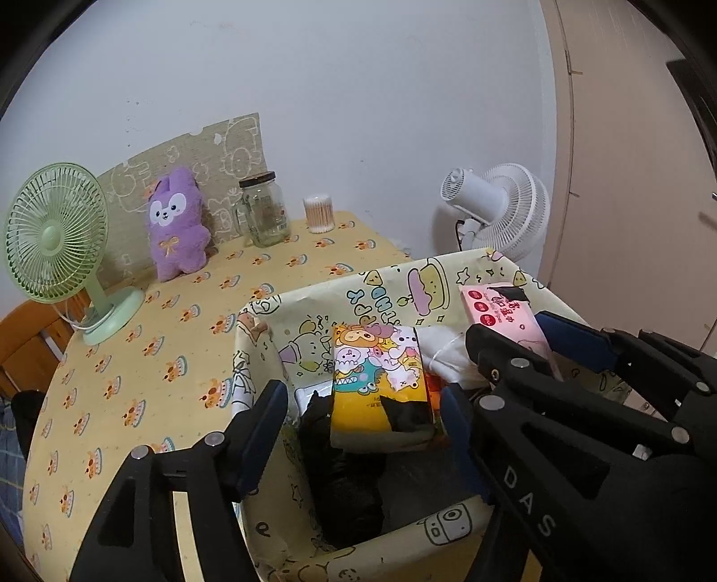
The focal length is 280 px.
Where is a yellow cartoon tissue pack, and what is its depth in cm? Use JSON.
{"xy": [382, 407], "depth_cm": 12.2}
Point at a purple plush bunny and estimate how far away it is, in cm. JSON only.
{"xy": [178, 235], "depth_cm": 42.8}
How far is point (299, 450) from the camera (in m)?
0.15
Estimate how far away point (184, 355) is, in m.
0.28
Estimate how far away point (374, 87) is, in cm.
49.8
